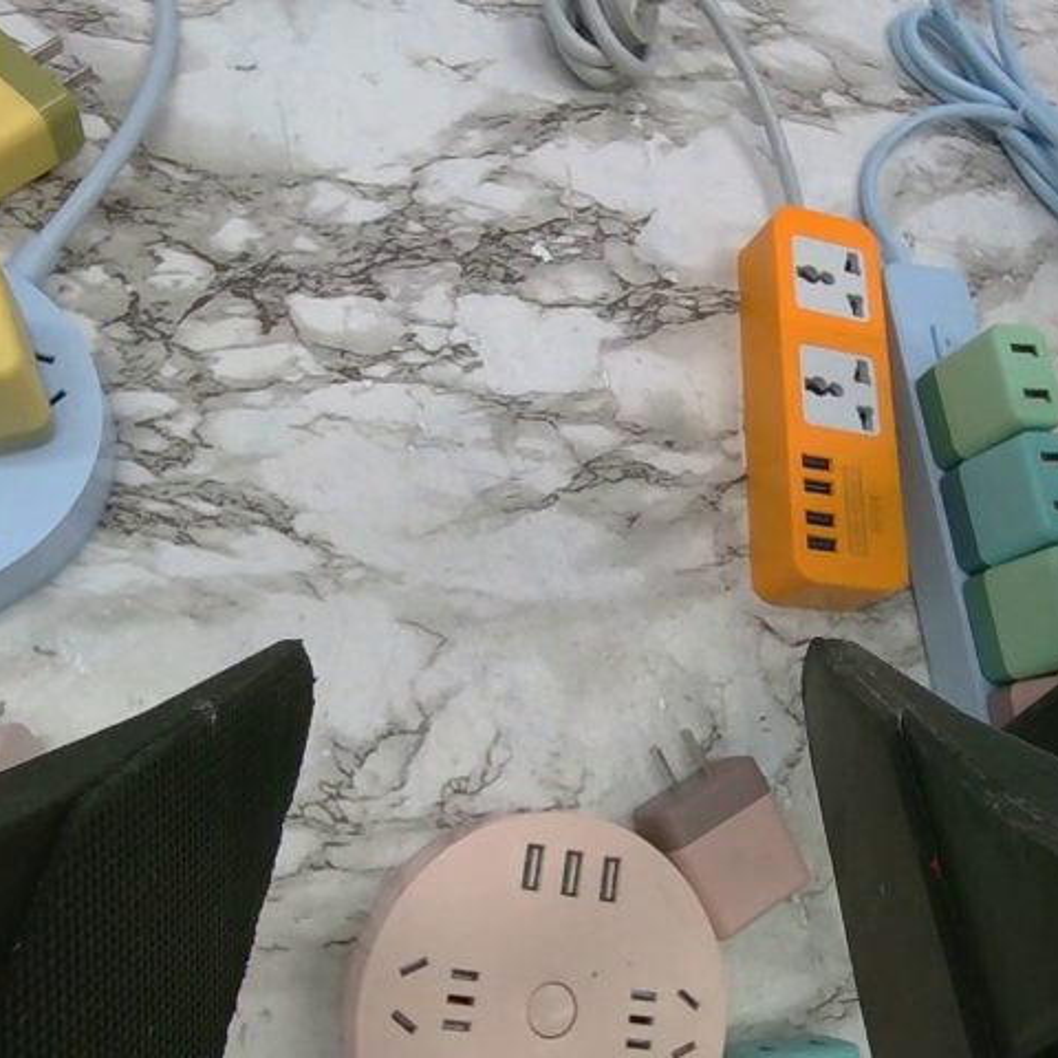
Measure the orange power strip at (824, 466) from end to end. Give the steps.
Actual size ≈ 16.1 cm
Edge pixels: (813, 213), (831, 609)
Apparent size = √((831 − 813)² + (609 − 213)²) = 396 px
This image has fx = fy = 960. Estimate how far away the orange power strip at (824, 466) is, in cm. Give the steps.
Depth = focal length × actual size ÷ apparent size = 960 × 16.1 ÷ 396 = 39.0 cm
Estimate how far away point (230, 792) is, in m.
0.115
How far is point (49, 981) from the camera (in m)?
0.077
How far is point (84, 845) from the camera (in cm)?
8.2
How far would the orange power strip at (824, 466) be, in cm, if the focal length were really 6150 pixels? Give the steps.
Depth = focal length × actual size ÷ apparent size = 6150 × 16.1 ÷ 396 = 250.0 cm
